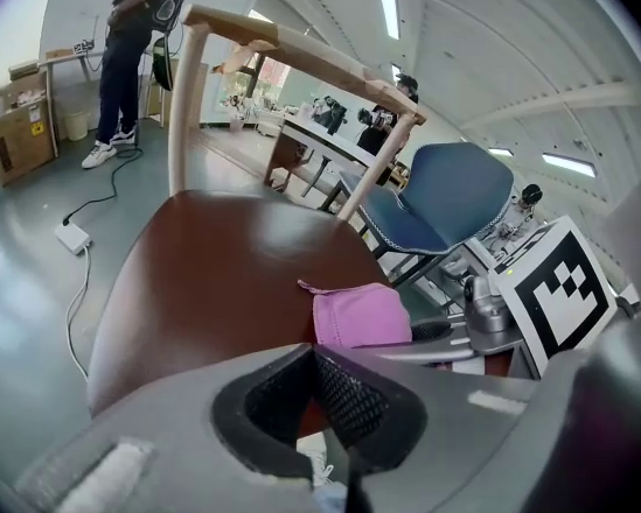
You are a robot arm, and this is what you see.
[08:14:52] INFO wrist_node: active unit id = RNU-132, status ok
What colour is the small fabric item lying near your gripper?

Pinkish purple

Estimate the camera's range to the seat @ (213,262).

17.6 cm

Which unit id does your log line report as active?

RNU-132

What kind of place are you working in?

You can see an indoor workspace or lab with a smooth grey floor, tables and equipment.

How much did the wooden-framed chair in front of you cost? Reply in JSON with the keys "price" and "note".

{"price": null, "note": "I can't tell the chair's price from the photo."}

